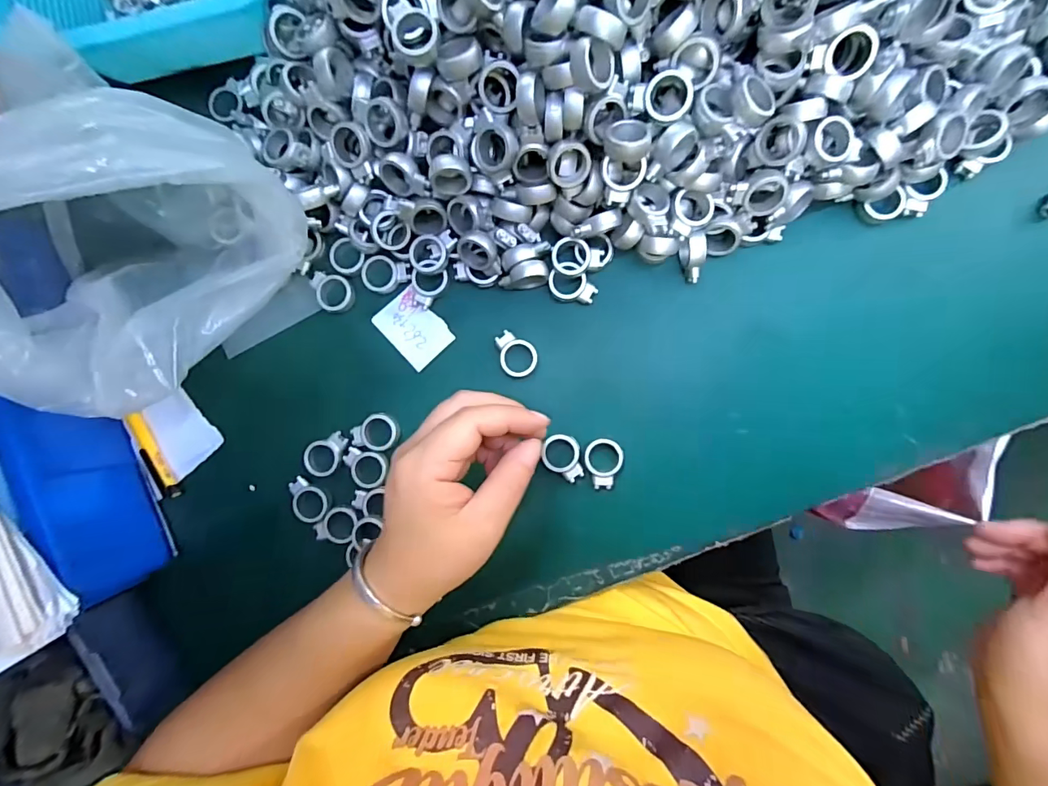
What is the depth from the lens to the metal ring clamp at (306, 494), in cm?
33.2
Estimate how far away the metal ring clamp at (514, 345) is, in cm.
32.2
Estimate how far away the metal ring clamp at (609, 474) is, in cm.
31.9
